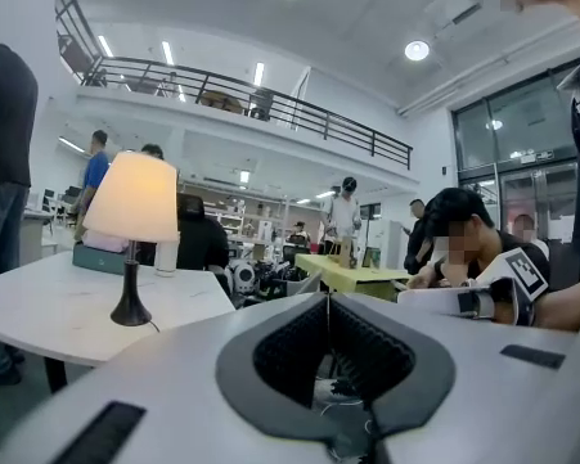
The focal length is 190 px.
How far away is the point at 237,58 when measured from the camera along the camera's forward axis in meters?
3.377

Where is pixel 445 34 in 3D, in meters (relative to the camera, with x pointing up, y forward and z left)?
(3.797, 1.777, -2.863)

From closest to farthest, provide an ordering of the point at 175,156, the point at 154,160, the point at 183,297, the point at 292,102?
the point at 154,160, the point at 183,297, the point at 175,156, the point at 292,102

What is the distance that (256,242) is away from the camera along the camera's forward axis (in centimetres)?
351.7

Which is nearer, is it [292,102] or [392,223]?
[292,102]

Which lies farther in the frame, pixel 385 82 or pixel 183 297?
pixel 385 82

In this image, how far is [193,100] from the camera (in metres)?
3.028

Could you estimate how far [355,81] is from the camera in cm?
361.2

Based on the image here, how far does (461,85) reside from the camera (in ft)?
7.975

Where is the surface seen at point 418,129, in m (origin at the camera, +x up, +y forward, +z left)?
(2.630, 3.857, -3.284)

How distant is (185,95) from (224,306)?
13.003ft

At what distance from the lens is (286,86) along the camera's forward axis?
401.0 cm

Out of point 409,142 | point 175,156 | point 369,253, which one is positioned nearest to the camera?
point 369,253

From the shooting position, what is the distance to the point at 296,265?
7.374 ft

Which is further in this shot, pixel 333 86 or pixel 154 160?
pixel 333 86

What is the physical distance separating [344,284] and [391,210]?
4331 mm

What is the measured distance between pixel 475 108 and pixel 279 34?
4.705 metres

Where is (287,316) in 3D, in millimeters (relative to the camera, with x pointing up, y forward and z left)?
(-39, 89, 2)

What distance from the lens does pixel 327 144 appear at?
3447mm

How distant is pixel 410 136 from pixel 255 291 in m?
5.154

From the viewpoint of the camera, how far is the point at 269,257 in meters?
3.587

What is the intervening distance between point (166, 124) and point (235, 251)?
245.9 cm

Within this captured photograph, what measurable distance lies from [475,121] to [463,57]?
4.972 ft
